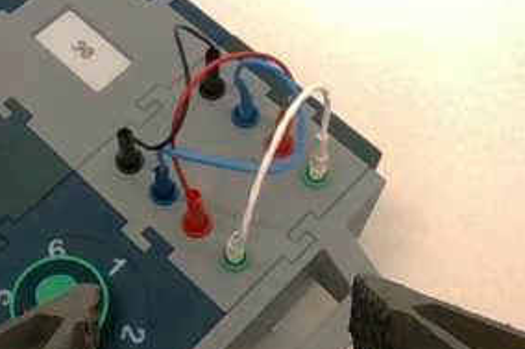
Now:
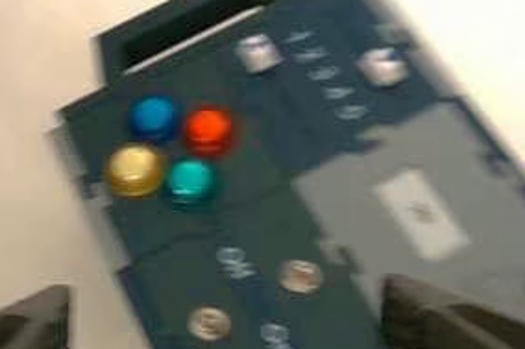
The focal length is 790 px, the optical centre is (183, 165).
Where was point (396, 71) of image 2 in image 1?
out of view
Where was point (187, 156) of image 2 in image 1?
out of view
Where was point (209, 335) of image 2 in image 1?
out of view
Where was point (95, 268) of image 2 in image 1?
out of view
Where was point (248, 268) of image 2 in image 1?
out of view
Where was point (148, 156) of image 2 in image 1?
out of view
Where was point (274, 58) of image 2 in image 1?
out of view
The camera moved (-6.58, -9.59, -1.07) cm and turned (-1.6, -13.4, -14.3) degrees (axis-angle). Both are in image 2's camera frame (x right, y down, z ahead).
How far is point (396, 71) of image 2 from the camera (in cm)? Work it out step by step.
Match in image 1: out of view, so can't triangulate
Depth by eye ≈ 44.0 cm
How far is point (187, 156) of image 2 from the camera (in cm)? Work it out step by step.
Match in image 1: out of view, so can't triangulate
Depth by eye ≈ 44.8 cm
